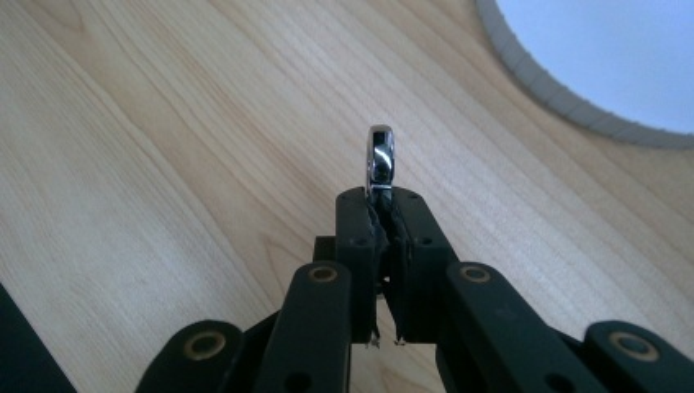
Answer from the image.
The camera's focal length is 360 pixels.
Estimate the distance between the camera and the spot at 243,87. 16.5 centimetres.
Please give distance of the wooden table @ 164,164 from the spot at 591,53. 19.1 centimetres.
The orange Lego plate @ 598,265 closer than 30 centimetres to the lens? No orange Lego plate in this image.
